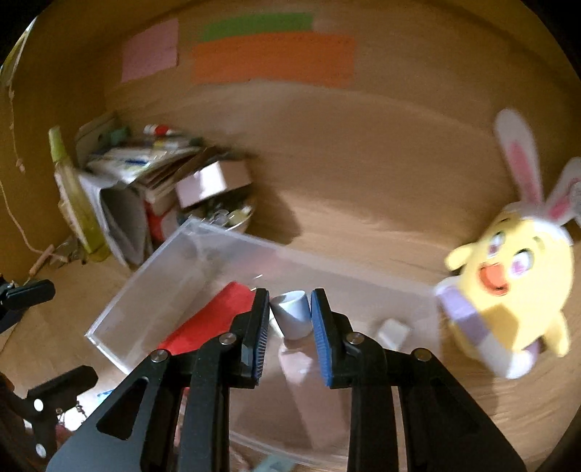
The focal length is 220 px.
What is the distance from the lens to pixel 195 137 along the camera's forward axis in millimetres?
281

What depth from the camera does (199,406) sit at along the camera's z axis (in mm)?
46

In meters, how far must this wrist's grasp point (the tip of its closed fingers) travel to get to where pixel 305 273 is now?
0.081

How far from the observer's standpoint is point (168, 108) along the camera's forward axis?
0.266 meters

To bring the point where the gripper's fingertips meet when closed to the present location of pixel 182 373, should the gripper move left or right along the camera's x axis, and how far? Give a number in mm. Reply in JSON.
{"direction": "left", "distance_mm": 39}

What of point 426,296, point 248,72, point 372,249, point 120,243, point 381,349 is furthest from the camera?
point 372,249

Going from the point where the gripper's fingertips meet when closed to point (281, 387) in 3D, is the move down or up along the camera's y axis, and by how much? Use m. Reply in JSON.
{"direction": "down", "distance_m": 0.093}

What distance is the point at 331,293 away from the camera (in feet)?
0.701

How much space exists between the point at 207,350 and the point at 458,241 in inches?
12.47

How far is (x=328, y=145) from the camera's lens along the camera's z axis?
0.240 metres

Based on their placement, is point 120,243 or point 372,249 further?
point 372,249

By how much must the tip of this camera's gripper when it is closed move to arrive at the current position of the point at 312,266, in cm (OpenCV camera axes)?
(2.3, -1.5, 7.0)

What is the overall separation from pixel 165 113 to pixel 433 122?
1.209 ft

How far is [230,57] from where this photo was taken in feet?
0.654

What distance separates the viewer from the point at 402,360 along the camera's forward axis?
6.8 cm

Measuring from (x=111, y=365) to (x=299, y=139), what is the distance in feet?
1.113

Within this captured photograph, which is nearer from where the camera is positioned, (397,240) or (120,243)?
(120,243)

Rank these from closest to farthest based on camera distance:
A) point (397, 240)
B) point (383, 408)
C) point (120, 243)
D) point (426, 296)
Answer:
point (383, 408), point (426, 296), point (120, 243), point (397, 240)

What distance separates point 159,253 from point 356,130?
0.783 ft

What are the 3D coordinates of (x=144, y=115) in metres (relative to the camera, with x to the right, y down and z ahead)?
(-0.245, -0.217, 0.284)

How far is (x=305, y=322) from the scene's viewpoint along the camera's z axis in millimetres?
120

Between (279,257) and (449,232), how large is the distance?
22.7 centimetres

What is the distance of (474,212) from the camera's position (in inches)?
8.24

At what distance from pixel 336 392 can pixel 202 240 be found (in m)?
0.205

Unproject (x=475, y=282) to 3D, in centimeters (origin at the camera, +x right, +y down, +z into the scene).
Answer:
(19.6, 4.2, 16.8)

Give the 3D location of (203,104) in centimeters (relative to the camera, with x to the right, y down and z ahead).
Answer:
(-11.3, -18.8, 25.0)

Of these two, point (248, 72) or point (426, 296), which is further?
point (248, 72)
